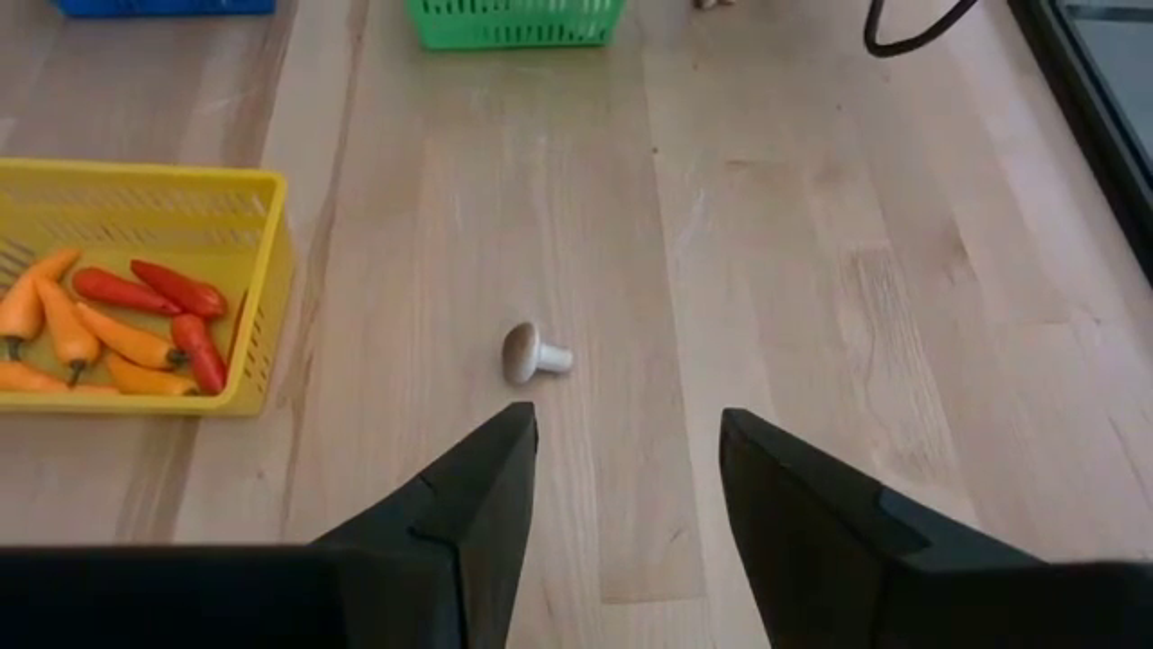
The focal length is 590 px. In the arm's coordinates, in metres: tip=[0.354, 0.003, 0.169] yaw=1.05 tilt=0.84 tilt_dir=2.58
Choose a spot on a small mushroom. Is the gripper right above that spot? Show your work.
Small mushroom: pixel (535, 354)
Going straight down, the gripper lands at: (586, 545)
Offset right in the image ≈ -0.025 m
Offset up in the image ≈ 0.084 m
Image right, in the arm's axes = (cos(yaw), sin(yaw)) = (cos(1.05), sin(1.05)) = (0.498, 0.867)
Image up, in the arm's axes = (-sin(yaw), cos(yaw)) = (-0.867, 0.498)
Move = offset right · image right + offset up · image up = -0.025 · (0.498, 0.867) + 0.084 · (-0.867, 0.498) = (-0.085, 0.020) m
New position = tip + move = (0.354, 0.003) + (-0.085, 0.020) = (0.269, 0.023) m
Length of the move = √((-0.085)² + 0.020²) = 0.087 m
Lined up (within 0.02 m)? 0.087 ≥ 0.02, so no
